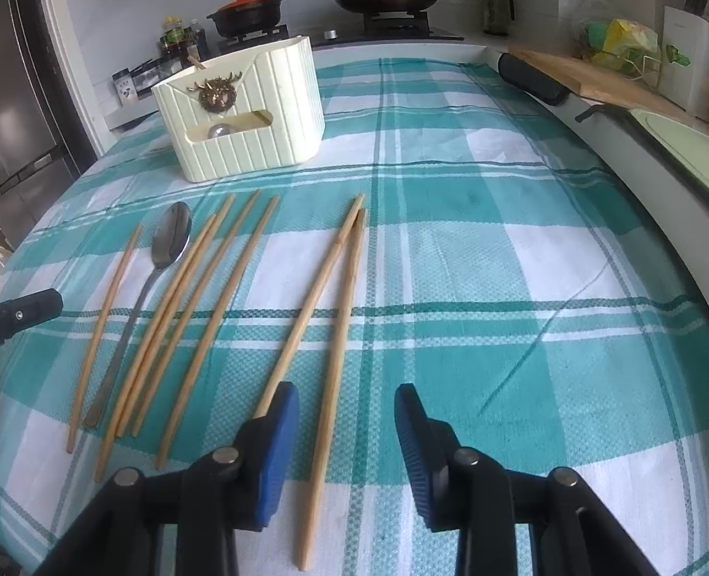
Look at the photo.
Q: Could you work out the distance between the spot at (259, 169) and the spot at (187, 413) (meters)? Leave out the unit.
A: 0.261
Q: What's the z-distance of the spot at (394, 65) from the camera (meters)? Leave out the unit.
A: 0.620
Q: Measure the straight-line distance from the spot at (394, 65) to the spot at (604, 173). Use meters. Leave out the unit.
A: 0.536
